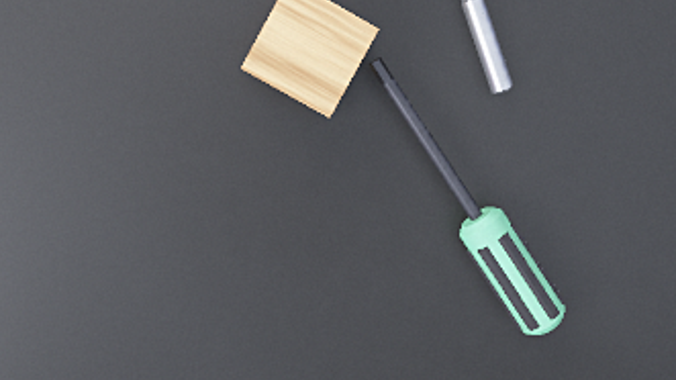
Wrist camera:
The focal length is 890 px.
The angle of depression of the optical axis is 81 deg.
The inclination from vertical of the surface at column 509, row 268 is 82 deg.
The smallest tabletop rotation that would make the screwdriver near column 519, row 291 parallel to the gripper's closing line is 55 deg.
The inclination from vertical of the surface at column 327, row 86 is 90 deg.
